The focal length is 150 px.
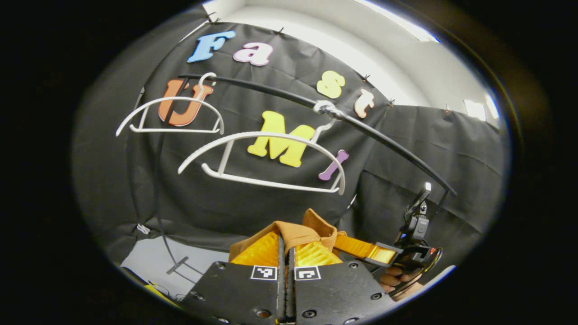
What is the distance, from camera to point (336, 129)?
2.530 ft

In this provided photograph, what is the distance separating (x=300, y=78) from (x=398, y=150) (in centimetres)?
69.9

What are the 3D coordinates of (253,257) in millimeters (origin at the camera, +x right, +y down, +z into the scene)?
(-25, 74, 78)

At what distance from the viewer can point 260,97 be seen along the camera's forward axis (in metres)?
0.645

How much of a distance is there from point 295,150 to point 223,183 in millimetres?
436

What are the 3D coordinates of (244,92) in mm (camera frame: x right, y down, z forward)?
(-224, -415, 616)

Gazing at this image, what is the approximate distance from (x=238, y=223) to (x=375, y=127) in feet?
3.852

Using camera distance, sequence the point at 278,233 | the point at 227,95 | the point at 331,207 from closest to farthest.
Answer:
1. the point at 278,233
2. the point at 227,95
3. the point at 331,207

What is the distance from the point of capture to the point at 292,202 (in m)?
0.854

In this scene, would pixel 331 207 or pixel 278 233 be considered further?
pixel 331 207

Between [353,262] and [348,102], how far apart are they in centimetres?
89.6

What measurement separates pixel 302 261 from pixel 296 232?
0.130 ft

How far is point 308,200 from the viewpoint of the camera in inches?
34.68

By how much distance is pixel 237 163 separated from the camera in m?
0.702

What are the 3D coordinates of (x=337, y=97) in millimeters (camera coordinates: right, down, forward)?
(283, -447, 720)

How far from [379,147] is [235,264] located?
1016 mm

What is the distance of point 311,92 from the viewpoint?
689mm

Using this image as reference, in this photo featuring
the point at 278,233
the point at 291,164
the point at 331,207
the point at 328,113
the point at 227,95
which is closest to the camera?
the point at 278,233

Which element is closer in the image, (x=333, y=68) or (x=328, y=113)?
(x=328, y=113)

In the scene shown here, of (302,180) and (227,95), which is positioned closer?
(227,95)

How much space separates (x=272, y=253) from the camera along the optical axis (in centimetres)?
8.6

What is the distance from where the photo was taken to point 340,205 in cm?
96.3

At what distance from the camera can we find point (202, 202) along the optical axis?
0.688 m
